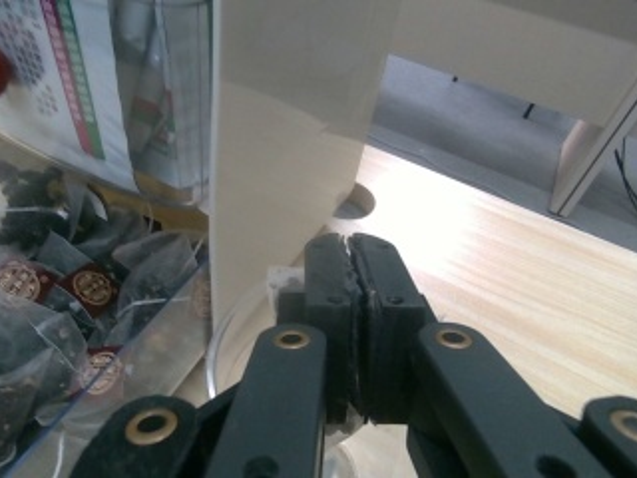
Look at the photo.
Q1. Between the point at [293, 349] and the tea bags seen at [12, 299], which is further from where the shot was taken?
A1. The tea bags seen at [12, 299] is further away.

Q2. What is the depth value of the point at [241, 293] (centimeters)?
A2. Around 18.6 centimeters.

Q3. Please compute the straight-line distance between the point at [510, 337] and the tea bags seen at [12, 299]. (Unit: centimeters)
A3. Close to 24.7 centimeters.

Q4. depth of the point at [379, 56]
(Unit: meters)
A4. Somewhere near 0.222 meters.

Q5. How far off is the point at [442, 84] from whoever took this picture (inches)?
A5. The point at [442, 84] sits about 85.5 inches away.

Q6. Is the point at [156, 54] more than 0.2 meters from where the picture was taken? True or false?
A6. false

